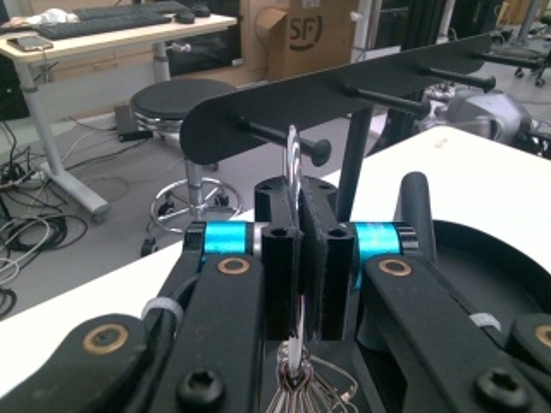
Input: Measure how far the spot at pixel (112,117) and the spot at pixel (136,23) are from each other. In cm, please.
Output: 106 centimetres
Input: The spot at pixel (112,117) — depth (cm)?
Output: 219 centimetres
Input: How far back from the lens is the spot at pixel (247,24) (cm)?
Output: 249 centimetres
Input: Tell me the distance from the viewpoint to the spot at pixel (105,236). In cm, please.
Output: 133 centimetres
